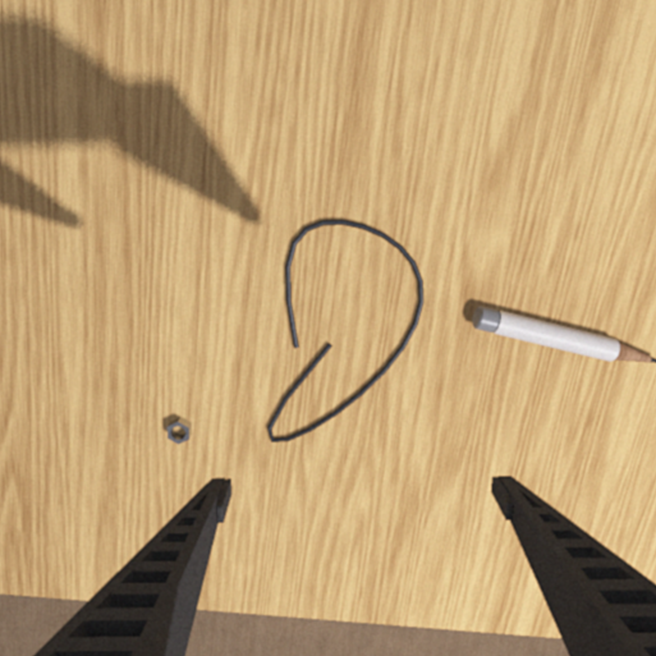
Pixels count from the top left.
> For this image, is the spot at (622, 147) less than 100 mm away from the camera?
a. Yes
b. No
b. No
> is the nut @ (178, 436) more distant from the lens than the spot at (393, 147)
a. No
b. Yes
b. Yes
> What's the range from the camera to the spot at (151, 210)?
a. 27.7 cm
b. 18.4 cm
a. 27.7 cm
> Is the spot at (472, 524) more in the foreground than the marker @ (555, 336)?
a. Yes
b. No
b. No
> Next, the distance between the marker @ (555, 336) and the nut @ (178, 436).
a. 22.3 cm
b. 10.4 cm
a. 22.3 cm
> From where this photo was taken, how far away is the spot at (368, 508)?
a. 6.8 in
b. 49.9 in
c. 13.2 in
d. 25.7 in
c. 13.2 in
